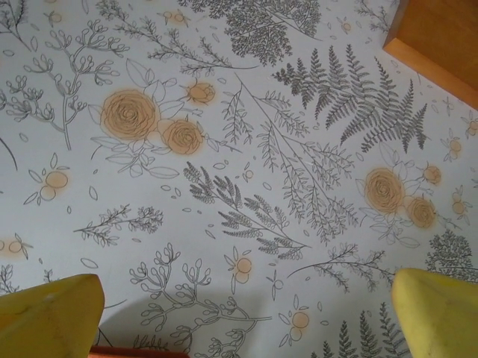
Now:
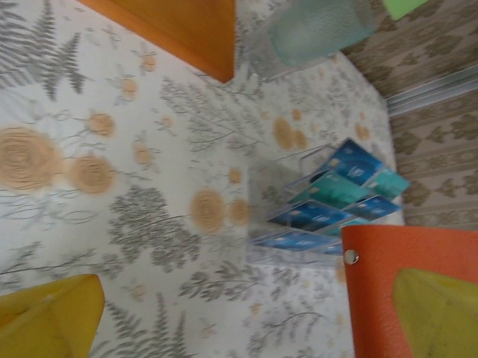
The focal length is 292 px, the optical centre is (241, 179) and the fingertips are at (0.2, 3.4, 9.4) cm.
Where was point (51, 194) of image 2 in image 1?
[396, 219]
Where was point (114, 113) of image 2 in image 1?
[442, 167]
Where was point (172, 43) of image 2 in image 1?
out of view
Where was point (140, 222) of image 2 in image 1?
[448, 263]
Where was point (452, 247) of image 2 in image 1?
out of view
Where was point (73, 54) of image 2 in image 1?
[421, 119]
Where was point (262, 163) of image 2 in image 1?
out of view
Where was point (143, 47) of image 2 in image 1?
[470, 114]
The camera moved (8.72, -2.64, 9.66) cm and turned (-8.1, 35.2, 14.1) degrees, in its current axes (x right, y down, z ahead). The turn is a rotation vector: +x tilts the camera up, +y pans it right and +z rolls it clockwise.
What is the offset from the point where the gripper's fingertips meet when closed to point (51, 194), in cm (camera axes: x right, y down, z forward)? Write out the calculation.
Match in image 1: (396, 219)
Lens distortion: small
Without the rotation = (396, 219) rotated by (8.1, -35.2, -14.1) degrees = (205, 161)
Disparity in x = 205 - 51 = 154 px
Pixels from centre = 205 - 241 = -36 px
Depth = (focal length × move right - pixels from centre × move ahead) / disparity = (292 × 8.72 - (-36) × 9.66) / 154 = (2546.24 - (-347.76)) / 154 = 2894 / 154 = 18.8 cm
Right of the camera ≈ -12.4 cm
Down from the camera ≈ 1.0 cm
From the fingertips = (right, down, depth) - fingertips = (-12.4, 1.0, 18.8) - (0.2, 3.4, 9.4) = (-12.6, -2.4, 9.4) cm
Would closing now pinch that exact spot? no
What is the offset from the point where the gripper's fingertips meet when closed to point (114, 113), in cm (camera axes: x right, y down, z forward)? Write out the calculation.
Match in image 1: (442, 167)
Lens distortion: small
Without the rotation = (442, 167) rotated by (8.1, -35.2, -14.1) degrees = (229, 109)
Disparity in x = 229 - 114 = 115 px
Pixels from centre = 229 - 241 = -12 px
Depth = (focal length × move right - pixels from centre × move ahead) / disparity = (292 × 8.72 - (-12) × 9.66) / 115 = (2546.24 - (-115.92)) / 115 = 2662.16 / 115 = 23.1 cm
Right of the camera = (x - centre x) × depth / focal length = (114 - 241) × 23.1 / 292 = -10.0 cm
Down from the camera = (y - centre y) × depth / focal length = (113 - 179) × 23.1 / 292 = -5.2 cm
From the fingertips = (right, down, depth) - fingertips = (-10.0, -5.2, 23.1) - (0.2, 3.4, 9.4) = (-10.2, -8.6, 13.7) cm
Would closing now pinch that exact spot? no
